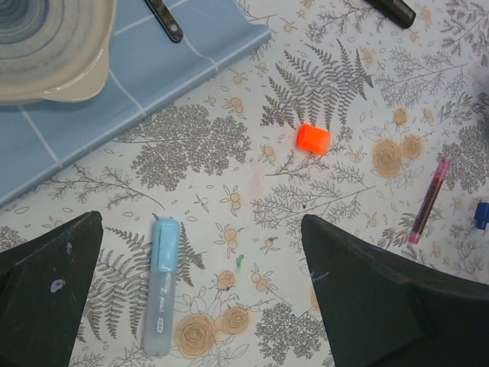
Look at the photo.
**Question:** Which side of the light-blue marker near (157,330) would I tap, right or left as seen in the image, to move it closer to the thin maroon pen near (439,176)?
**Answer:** Left.

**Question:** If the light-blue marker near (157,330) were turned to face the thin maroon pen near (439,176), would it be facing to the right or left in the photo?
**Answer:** Right.

